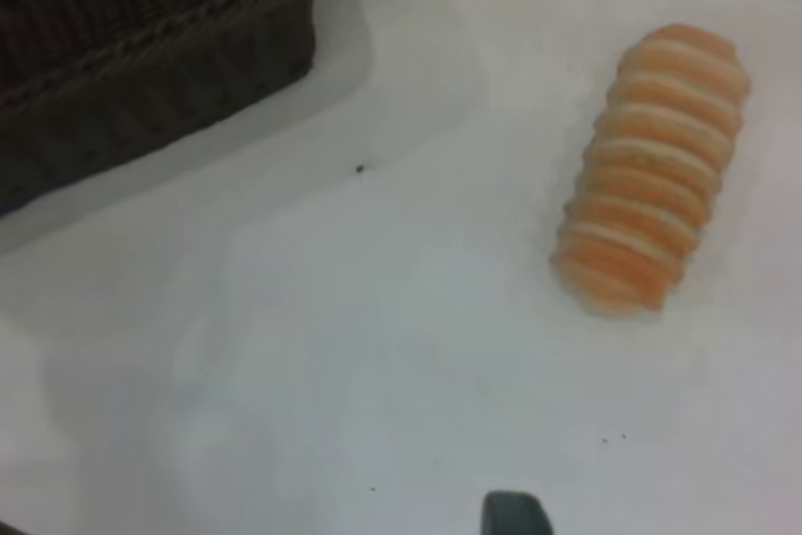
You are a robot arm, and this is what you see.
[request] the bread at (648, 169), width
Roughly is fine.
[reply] Probably around 6 cm.
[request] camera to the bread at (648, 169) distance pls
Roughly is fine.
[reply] It's 40 cm away.
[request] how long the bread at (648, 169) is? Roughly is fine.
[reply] I make the bread at (648, 169) about 14 cm.
